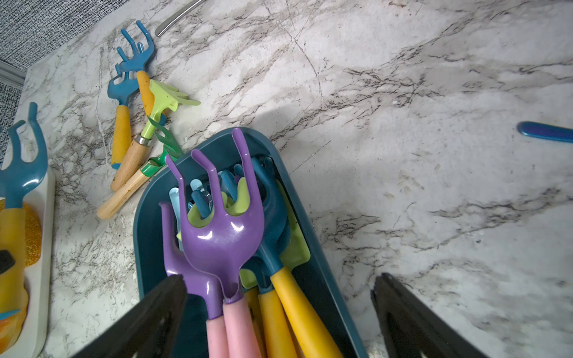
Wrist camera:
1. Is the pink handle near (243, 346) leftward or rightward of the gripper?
left
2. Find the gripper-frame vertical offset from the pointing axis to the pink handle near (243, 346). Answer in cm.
down 7.1 centimeters
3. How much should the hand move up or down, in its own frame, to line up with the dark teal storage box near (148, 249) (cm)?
down 6.3 centimeters
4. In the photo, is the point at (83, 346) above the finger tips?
no
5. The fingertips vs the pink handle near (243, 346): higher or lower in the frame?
higher
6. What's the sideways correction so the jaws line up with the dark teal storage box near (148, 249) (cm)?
left 13.0 centimeters
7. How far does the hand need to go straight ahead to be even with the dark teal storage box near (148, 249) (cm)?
8.2 centimeters
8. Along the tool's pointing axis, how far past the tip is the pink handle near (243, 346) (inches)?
0.4 inches
